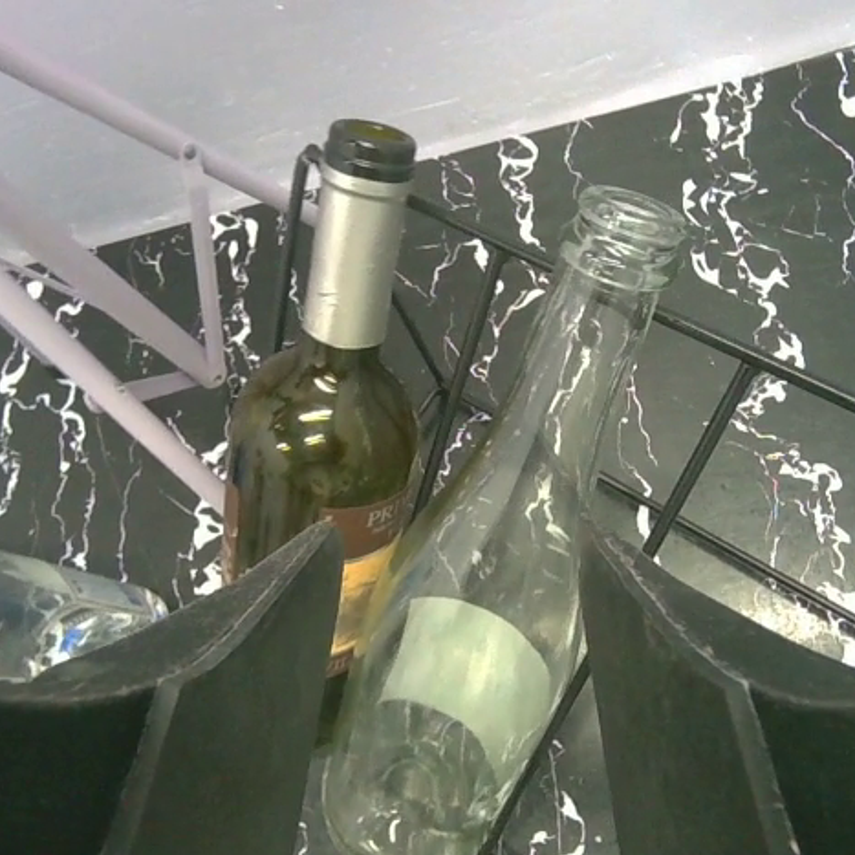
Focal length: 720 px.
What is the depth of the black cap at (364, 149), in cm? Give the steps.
Real span ≈ 2.6 cm
Endpoints: (327, 143), (413, 157)
Span in pixels = √((413 - 327)² + (157 - 143)²) = 87 px
Distance from the camera = focal length × real span / span in pixels = 720 × 2.6 / 87 = 21.5 cm
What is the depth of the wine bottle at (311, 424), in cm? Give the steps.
Real span ≈ 7.0 cm
Endpoints: (232, 410), (417, 445)
Span in pixels = √((417 - 232)² + (445 - 410)²) = 188 px
Distance from the camera = focal length × real span / span in pixels = 720 × 7.0 / 188 = 26.8 cm
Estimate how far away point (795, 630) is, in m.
0.36
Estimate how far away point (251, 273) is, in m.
0.50
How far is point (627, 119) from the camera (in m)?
0.48
